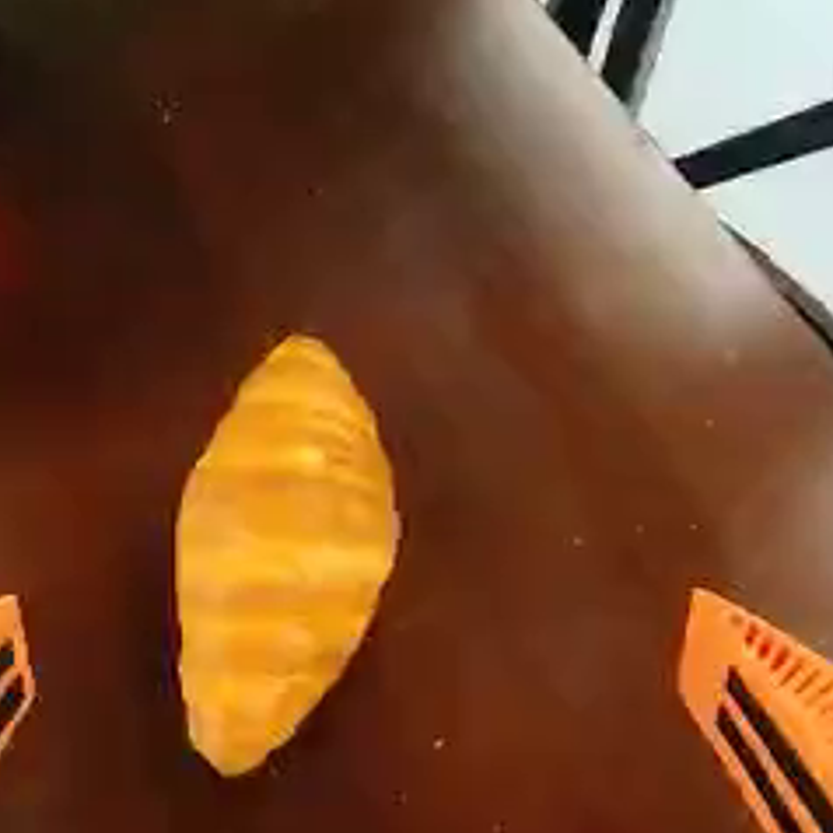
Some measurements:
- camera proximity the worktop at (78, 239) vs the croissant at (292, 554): croissant
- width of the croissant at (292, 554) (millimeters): 66
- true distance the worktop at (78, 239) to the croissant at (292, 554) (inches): 7.6
